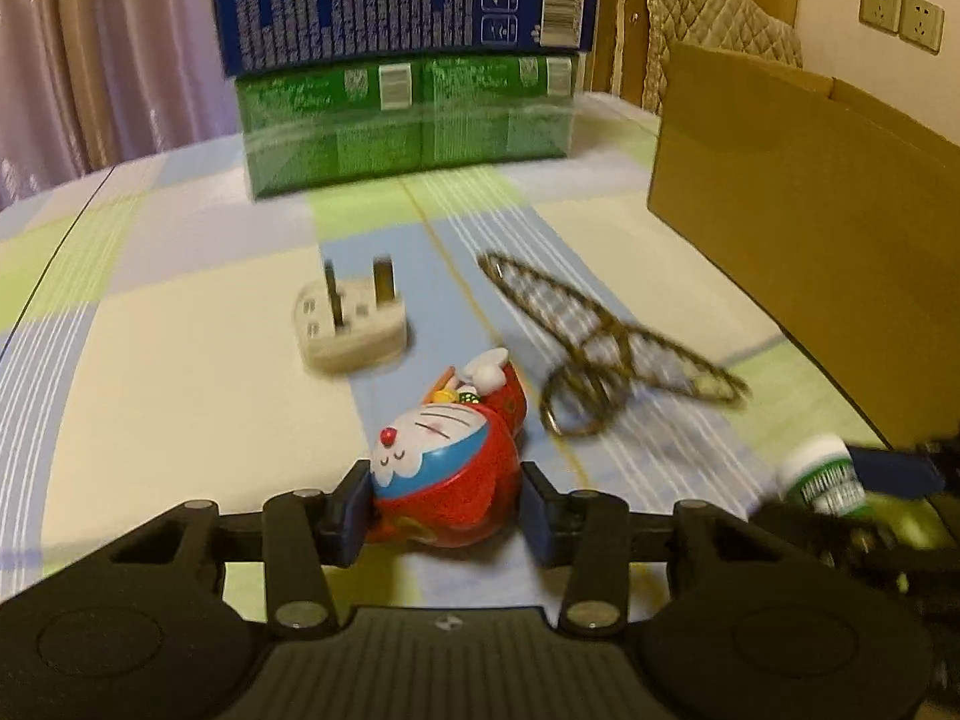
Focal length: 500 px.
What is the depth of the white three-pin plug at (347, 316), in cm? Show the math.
Real size: about 4.8 cm
Endpoints: (294, 327), (404, 306)
Size in the image = sqrt((404 - 294)^2 + (327 - 306)^2) = 112 px
Distance from the camera = focal length * real size / size in the image = 500 * 4.8 / 112 = 21.4 cm
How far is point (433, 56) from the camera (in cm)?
31.2
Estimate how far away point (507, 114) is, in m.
0.353
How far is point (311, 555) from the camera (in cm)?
7.8
